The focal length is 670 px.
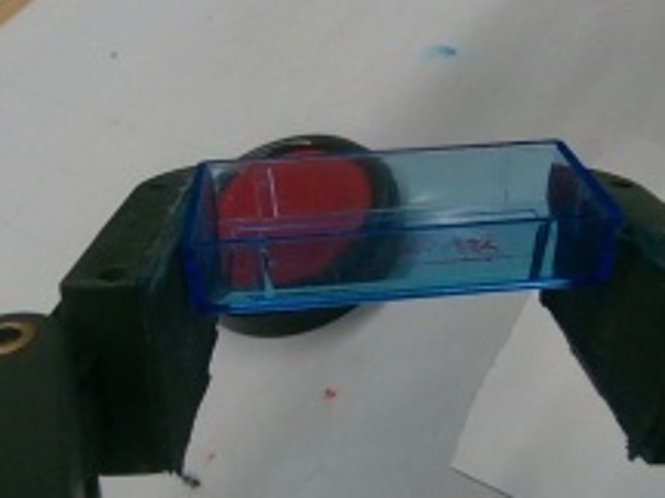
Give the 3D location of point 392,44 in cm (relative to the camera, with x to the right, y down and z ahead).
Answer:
(2.3, -7.9, 26.0)

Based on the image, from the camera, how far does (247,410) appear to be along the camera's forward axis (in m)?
0.176

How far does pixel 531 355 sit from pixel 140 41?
247 mm

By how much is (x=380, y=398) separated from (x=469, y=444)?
0.026 meters

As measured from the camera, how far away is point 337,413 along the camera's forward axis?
16.7cm

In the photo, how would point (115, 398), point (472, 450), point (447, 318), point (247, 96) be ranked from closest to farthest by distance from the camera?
point (115, 398)
point (472, 450)
point (447, 318)
point (247, 96)

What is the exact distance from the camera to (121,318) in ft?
0.213

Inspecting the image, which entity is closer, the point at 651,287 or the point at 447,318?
the point at 651,287

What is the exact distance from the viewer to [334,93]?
0.251 metres

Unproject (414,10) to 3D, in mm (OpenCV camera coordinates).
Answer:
(33, -96, 270)

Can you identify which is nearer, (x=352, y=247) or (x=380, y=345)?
(x=352, y=247)

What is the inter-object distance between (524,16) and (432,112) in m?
0.056

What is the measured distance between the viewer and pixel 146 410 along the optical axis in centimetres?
6.7

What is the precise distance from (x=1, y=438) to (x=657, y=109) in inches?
7.83

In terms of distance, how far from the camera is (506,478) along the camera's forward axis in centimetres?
14.5

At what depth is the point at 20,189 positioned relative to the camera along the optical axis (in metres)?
0.274

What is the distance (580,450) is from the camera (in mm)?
144
